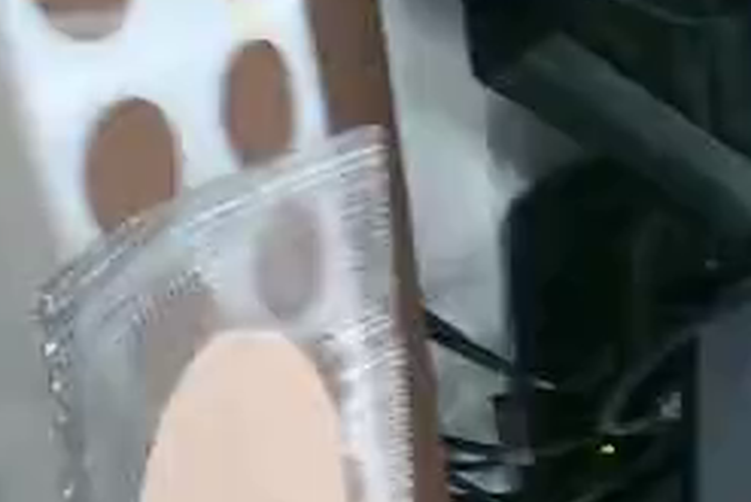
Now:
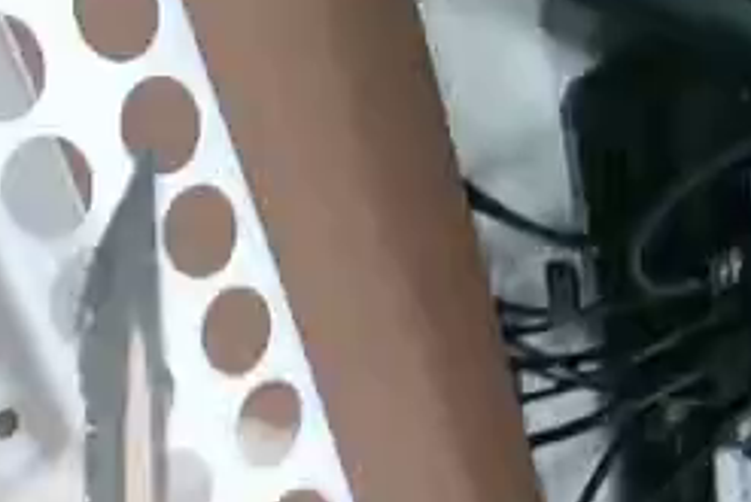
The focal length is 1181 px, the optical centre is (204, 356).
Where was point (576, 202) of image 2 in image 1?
[508, 328]
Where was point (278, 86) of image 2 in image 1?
hidden
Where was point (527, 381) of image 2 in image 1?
out of view
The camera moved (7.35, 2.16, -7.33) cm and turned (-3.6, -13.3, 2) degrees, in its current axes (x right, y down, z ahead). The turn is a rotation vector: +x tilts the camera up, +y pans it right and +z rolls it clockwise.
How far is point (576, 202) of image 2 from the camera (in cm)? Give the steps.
In image 1: (508, 328)
Lens distortion: small
Without the rotation = (508, 328) rotated by (3.6, 13.3, -2) degrees = (824, 230)
Shift in x = 824 - 576 = 248 px
Pixels from centre = 824 - 204 = 620 px
Depth = (focal length × move right - pixels from centre × move ahead) / shift = (1181 × 7.35 - 620 × (-7.33)) / 248 = (8680.35 - (-4544.6)) / 248 = 13224.95 / 248 = 53.3 cm
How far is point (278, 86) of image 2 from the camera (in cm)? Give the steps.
In image 1: hidden, so can't triangulate
Depth by eye ≈ 41.6 cm
